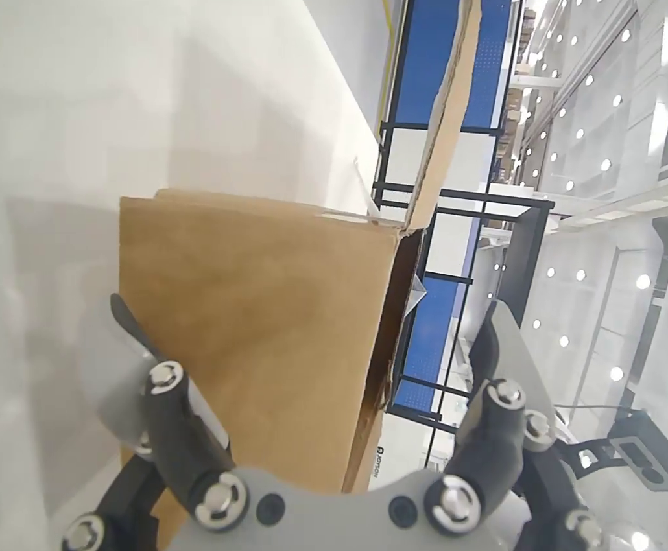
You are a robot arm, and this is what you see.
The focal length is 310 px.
How far is the table @ [37, 105] from where the picture was taken? -> About 0.127 m
What's the camera depth reading for the box @ [251, 306]? -> About 0.145 m
How much distance separates the camera from the spot at [146, 163]? -> About 0.186 m
